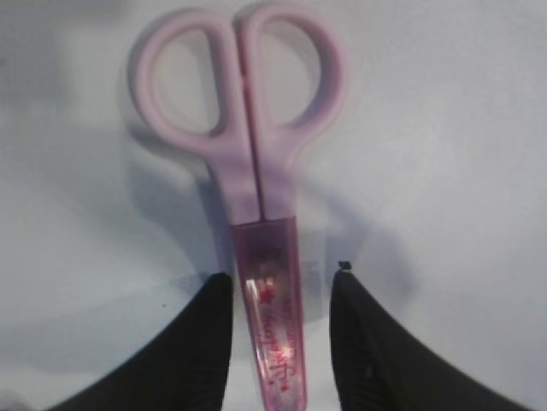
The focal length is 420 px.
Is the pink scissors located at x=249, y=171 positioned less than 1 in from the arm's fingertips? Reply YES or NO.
NO
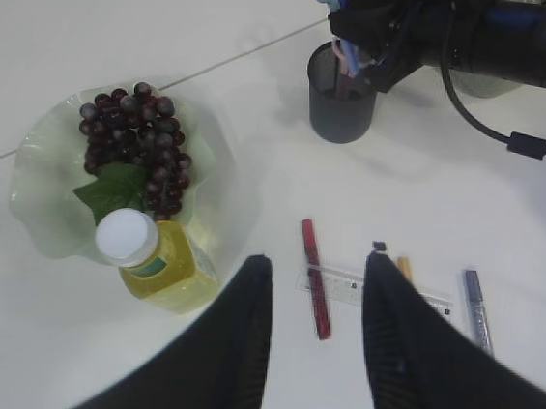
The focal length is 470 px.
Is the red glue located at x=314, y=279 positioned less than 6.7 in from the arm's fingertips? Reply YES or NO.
NO
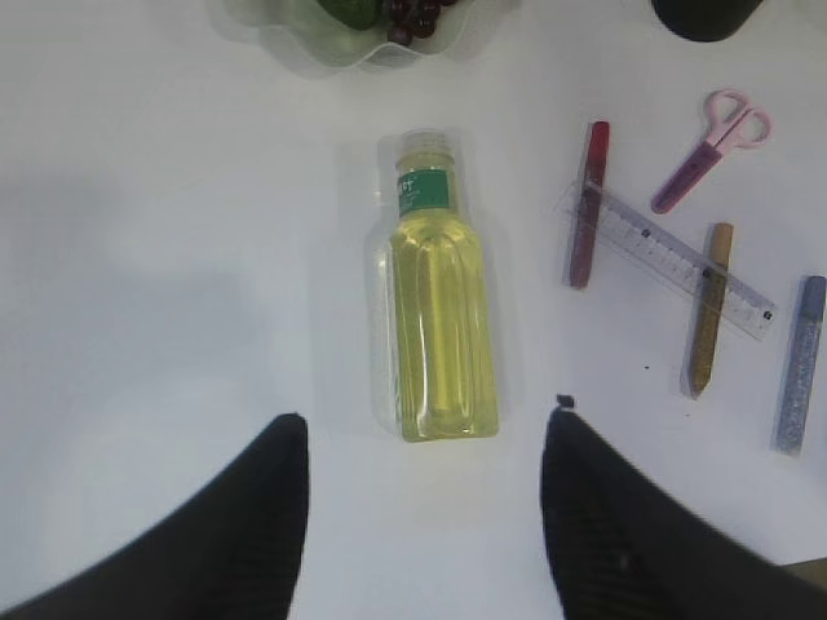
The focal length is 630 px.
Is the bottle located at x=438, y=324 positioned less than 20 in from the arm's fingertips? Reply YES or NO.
YES
